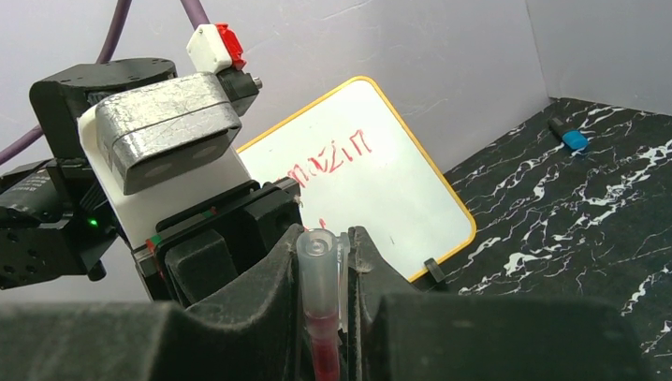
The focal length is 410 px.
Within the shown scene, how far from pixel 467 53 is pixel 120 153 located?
0.696 meters

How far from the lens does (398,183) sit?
0.535 m

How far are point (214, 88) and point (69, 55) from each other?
506 millimetres

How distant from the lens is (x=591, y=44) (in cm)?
64.6

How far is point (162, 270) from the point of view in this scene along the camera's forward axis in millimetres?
163

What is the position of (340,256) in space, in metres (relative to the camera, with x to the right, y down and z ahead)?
(0.001, 0.020, 0.122)

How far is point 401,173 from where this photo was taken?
0.537m

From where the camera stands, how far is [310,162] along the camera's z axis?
0.555m

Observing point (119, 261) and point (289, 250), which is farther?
point (119, 261)

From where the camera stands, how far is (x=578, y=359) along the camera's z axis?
0.100ft

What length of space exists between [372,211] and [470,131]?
1.124ft

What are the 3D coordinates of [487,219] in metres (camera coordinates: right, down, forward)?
(0.220, 0.042, 0.584)

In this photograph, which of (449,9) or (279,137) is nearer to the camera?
(279,137)

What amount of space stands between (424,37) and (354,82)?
19.6 centimetres

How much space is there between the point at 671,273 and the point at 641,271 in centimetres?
2.5

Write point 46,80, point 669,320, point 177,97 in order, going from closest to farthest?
point 177,97 < point 46,80 < point 669,320

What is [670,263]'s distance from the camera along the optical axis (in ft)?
1.326

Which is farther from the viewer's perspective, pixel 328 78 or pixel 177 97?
pixel 328 78

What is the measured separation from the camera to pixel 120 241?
0.625 m

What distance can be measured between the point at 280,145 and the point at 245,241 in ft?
1.285

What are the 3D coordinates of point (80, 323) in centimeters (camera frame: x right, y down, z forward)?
(-2.1, 1.1, 3.3)

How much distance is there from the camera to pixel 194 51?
0.170m

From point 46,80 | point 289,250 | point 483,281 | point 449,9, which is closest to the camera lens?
point 289,250
